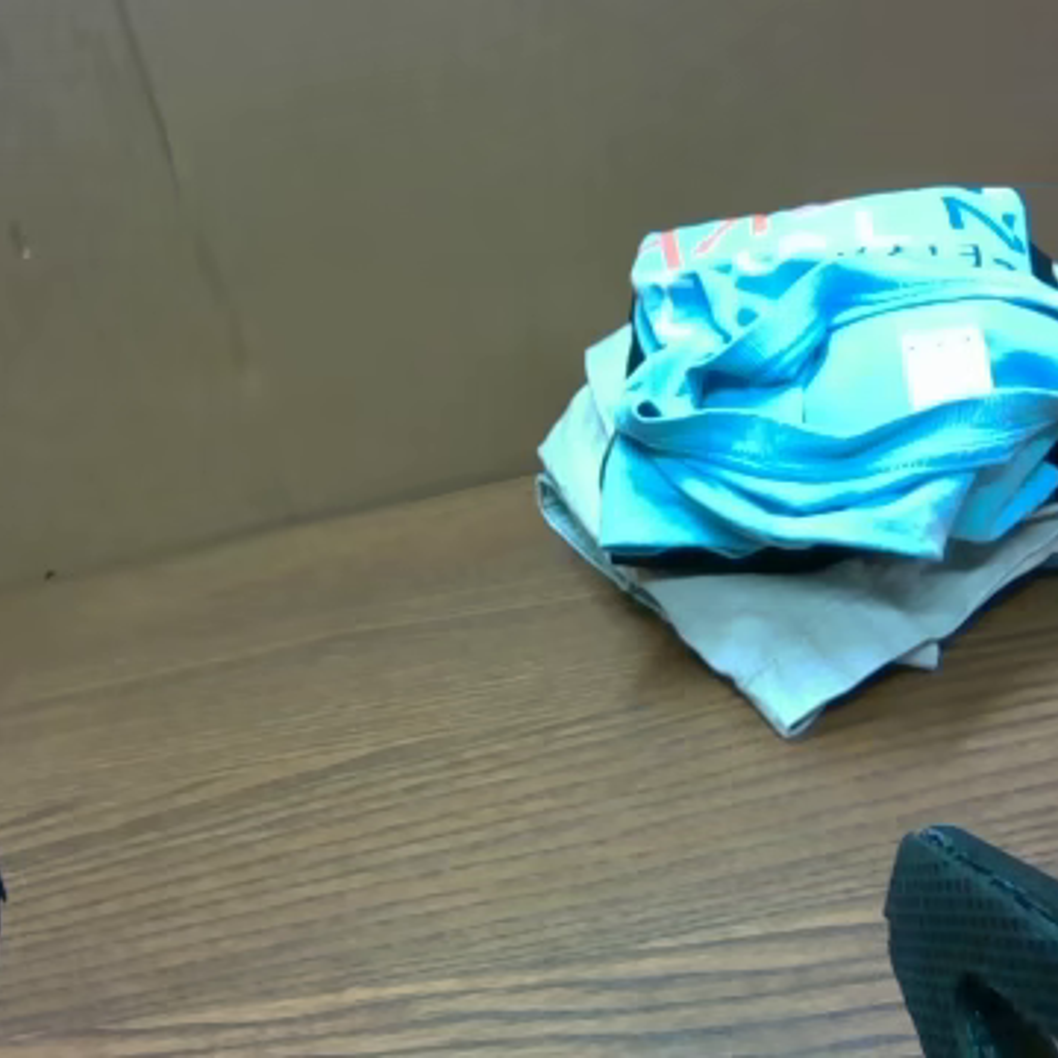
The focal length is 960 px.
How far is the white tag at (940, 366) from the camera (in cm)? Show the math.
Actual size: about 2.7 cm
Endpoints: (907, 372), (988, 359)
Size in the image = sqrt((988 - 907)^2 + (372 - 359)^2) = 82 px
Distance from the camera = focal length * actual size / size in the image = 960 * 2.7 / 82 = 31.6 cm
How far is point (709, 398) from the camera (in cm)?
36.3
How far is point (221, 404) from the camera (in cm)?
61.0
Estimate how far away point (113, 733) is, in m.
0.47
